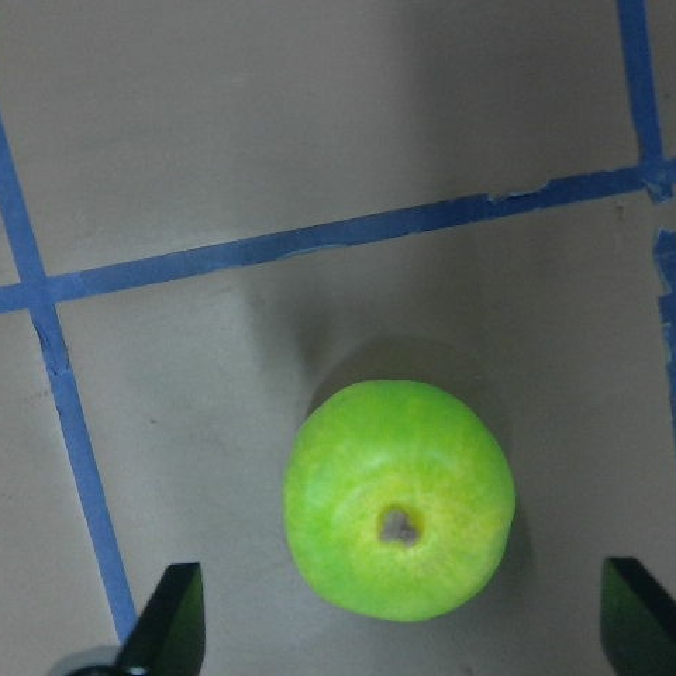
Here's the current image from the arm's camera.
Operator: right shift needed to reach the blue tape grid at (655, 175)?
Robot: Yes
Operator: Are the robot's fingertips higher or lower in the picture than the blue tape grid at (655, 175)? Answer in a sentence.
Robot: The robot's fingertips are lower in the picture.
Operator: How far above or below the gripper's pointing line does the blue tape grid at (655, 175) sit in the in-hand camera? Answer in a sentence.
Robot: On the wrist cam picture, the blue tape grid at (655, 175) is away from where the fingers aim, vertically, by 10.9 centimeters up.
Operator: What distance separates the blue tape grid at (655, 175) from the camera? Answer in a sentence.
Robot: From the lens, the blue tape grid at (655, 175) is about 24.3 centimeters away.
